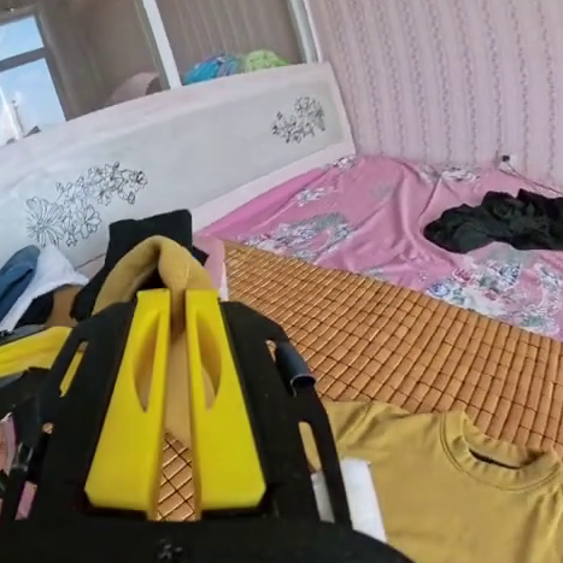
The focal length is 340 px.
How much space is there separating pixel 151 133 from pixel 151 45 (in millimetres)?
403

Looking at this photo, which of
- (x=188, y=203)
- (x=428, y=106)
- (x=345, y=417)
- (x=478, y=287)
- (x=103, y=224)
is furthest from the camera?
(x=428, y=106)

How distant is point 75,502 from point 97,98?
4.550ft

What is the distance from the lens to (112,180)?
3.306 feet

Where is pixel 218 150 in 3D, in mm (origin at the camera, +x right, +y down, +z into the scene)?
(-233, -534, 1297)

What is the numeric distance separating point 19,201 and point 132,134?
1.501 ft

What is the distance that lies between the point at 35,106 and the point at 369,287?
123.2 centimetres

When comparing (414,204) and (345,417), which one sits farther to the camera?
(414,204)

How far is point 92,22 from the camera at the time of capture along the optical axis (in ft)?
3.075

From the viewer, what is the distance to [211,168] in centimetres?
128.6

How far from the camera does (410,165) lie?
1.645m

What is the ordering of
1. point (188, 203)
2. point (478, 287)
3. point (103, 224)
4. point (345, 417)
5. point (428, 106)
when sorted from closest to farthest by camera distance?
1. point (345, 417)
2. point (478, 287)
3. point (103, 224)
4. point (188, 203)
5. point (428, 106)

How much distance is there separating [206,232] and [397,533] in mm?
1138

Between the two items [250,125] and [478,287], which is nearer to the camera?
[478,287]

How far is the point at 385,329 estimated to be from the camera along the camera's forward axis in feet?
2.442

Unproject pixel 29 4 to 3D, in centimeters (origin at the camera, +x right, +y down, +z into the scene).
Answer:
(-82.5, -107.0, 74.9)

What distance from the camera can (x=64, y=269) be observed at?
65.6 centimetres

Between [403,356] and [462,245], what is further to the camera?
[462,245]

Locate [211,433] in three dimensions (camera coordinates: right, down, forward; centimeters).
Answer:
(-1.4, 3.3, 6.7)

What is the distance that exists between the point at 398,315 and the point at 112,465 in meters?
0.786

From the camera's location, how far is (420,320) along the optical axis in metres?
0.756

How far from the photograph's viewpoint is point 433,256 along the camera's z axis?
0.965 meters

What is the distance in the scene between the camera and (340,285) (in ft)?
2.979
